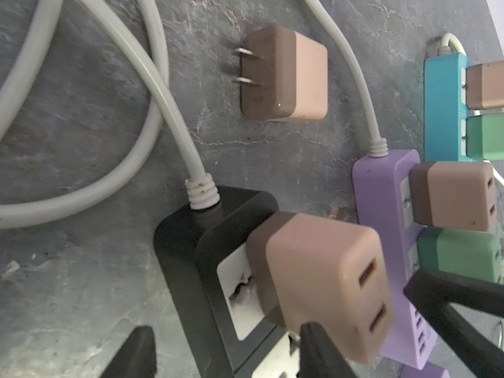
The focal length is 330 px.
If a detector's box slid from the plug seen at 318,280 onto the strip seen at 204,291 by mistake, did it slide right or left?
Answer: Left.
Looking from the camera, where would a wedge on the plug seen at 318,280 stop it from drifting sideways into the strip seen at 204,291, left or right?
Answer: Left.
